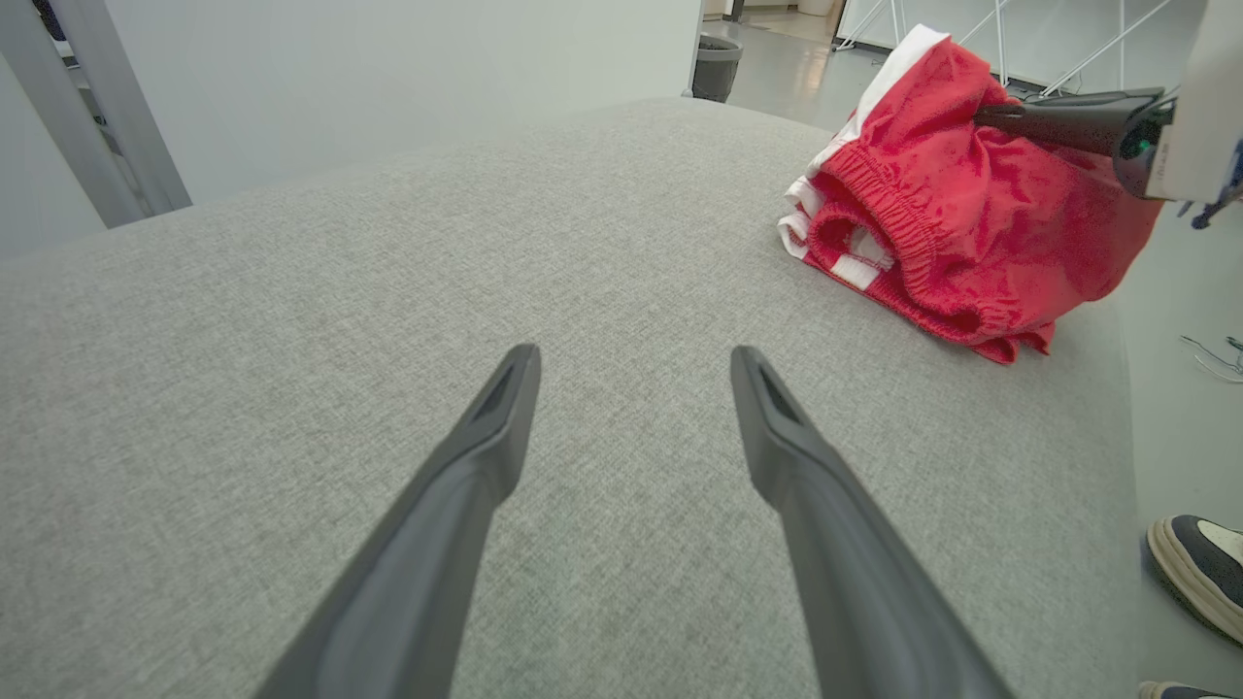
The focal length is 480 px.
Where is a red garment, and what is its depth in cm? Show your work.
Pixel: (982, 226)
Edges: (847, 126), (1079, 302)
Span in pixels = sqrt((1079 - 847)**2 + (302 - 126)**2) = 291 px
Real span ~ 14.0 cm
Depth = focal length * real span / span in pixels = 480 * 14.0 / 291 = 23.1 cm
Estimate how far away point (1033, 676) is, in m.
0.131
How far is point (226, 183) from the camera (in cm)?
50.3
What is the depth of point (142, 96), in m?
0.417
